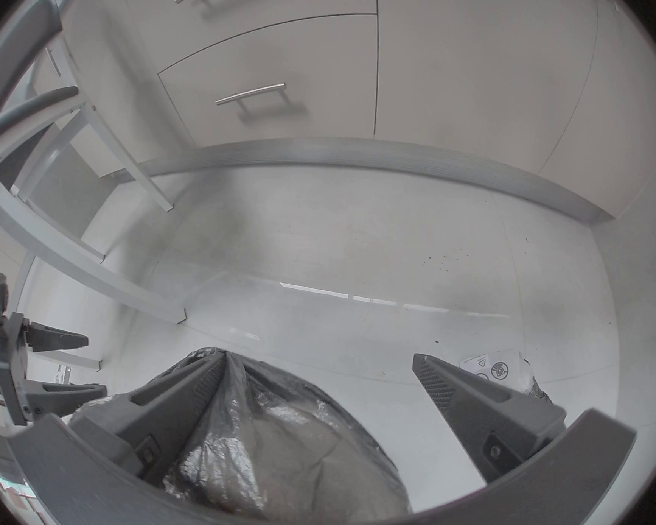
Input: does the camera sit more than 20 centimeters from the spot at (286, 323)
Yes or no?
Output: yes
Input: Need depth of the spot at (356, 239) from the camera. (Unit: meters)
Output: roughly 0.371 meters
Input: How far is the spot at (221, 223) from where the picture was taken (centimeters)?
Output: roughly 42.4 centimeters
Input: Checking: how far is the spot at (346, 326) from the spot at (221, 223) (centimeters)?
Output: roughly 36.3 centimeters
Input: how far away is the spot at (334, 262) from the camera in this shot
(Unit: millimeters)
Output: roughly 352 millimeters
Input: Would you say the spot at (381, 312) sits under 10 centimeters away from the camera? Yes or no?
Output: no
